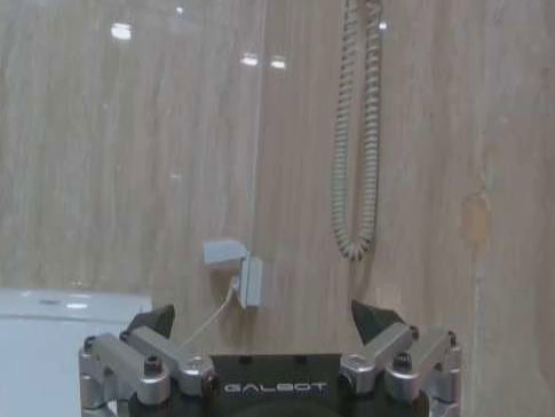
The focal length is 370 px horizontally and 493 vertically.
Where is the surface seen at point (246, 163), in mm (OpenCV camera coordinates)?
(-89, -94, 1027)

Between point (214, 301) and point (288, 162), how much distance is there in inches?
13.77

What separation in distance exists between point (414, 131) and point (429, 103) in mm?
26

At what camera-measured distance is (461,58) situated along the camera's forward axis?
344 mm

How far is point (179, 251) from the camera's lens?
0.954 metres

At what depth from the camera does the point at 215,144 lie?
100.6 cm

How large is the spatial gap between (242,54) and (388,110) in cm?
69.7

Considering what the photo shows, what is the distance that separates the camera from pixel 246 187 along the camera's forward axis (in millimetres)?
1021

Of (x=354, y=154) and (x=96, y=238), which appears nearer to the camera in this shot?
(x=354, y=154)

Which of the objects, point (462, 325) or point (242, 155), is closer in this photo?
point (462, 325)

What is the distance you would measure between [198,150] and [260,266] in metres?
0.288

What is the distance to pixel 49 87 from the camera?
0.896 m

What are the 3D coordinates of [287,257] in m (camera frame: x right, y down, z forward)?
(0.019, 0.079, 0.798)

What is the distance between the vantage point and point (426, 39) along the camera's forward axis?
1.274ft

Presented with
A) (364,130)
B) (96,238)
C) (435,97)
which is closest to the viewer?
(435,97)

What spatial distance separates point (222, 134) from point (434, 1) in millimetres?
704

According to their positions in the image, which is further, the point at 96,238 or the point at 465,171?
the point at 96,238

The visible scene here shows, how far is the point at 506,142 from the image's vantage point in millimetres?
295

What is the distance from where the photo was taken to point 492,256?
29.9 centimetres

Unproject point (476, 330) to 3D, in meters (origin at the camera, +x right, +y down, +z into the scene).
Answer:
(0.159, 0.073, 0.307)

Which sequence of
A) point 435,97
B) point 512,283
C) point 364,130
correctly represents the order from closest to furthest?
point 512,283 → point 435,97 → point 364,130

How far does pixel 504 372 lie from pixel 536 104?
14.6 cm

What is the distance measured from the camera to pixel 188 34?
3.314 feet
